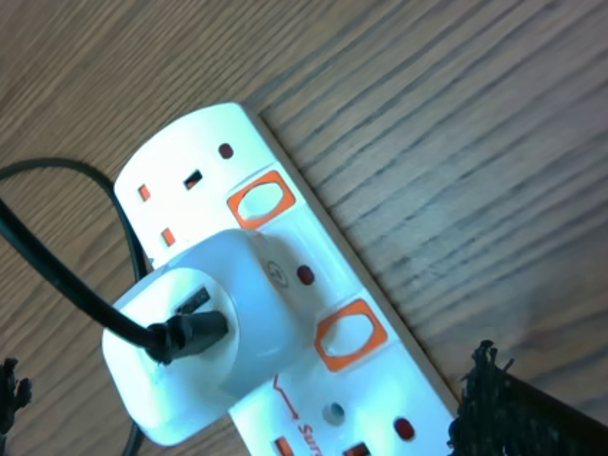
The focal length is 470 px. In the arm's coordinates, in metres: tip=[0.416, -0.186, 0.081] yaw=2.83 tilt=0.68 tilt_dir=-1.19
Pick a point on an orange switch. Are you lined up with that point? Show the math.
Orange switch: at (349, 336)
Spot straight below the gripper: (310, 347)
Offset right in the image ≈ 0.005 m
Offset up in the image ≈ 0.000 m
Image right, in the arm's axes = (cos(yaw), sin(yaw)) = (cos(2.83), sin(2.83)) = (-0.952, 0.307)
Image up, in the arm's axes = (-sin(yaw), cos(yaw)) = (-0.307, -0.952)
Move = offset right * image right + offset up * image up = 0.005 * (-0.952, 0.307) + 0.000 * (-0.307, -0.952) = (-0.005, 0.002) m
Goal = tip + move = (0.416, -0.186) + (-0.005, 0.002) = (0.411, -0.184) m
Length of the move = sqrt((-0.005)^2 + 0.002^2) = 0.005 m
Lined up (within 0.02 m)? 0.005 < 0.02, so yes
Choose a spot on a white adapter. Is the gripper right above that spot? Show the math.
White adapter: at (267, 326)
Spot straight below the gripper: (310, 347)
Offset right in the image ≈ -0.008 m
Offset up in the image ≈ 0.007 m
Image right, in the arm's axes = (cos(yaw), sin(yaw)) = (cos(2.83), sin(2.83)) = (-0.952, 0.307)
Image up, in the arm's axes = (-sin(yaw), cos(yaw)) = (-0.307, -0.952)
Move = offset right * image right + offset up * image up = -0.008 * (-0.952, 0.307) + 0.007 * (-0.307, -0.952) = (0.005, -0.009) m
Goal = tip + move = (0.416, -0.186) + (0.005, -0.009) = (0.421, -0.195) m
Length of the move = sqrt(0.005^2 + (-0.009)^2) = 0.010 m
Lined up (within 0.02 m)? 0.010 < 0.02, so yes
